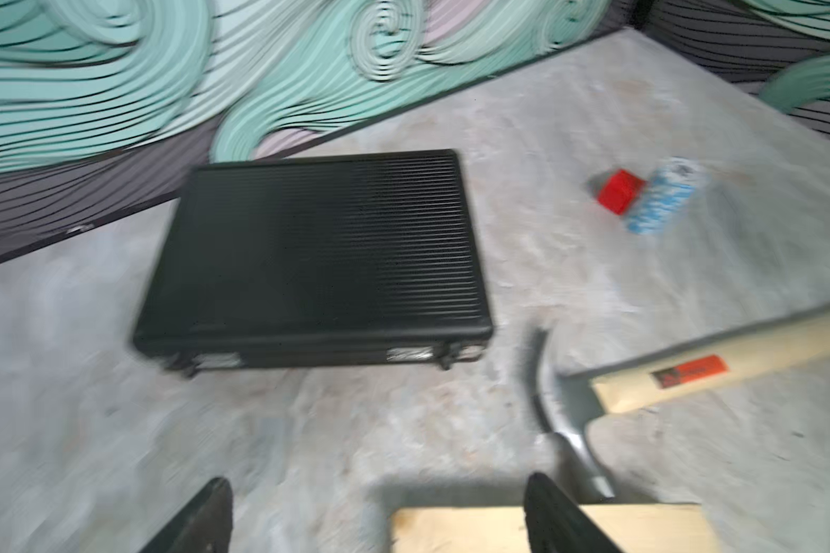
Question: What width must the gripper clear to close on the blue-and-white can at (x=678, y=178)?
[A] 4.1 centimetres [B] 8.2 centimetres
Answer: A

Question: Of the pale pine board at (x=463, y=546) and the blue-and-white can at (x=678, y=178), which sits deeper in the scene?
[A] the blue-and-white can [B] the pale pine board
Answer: A

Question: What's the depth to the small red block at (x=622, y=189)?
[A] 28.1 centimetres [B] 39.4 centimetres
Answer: B

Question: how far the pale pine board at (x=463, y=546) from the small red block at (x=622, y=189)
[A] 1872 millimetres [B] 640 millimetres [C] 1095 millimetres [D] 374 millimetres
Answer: D

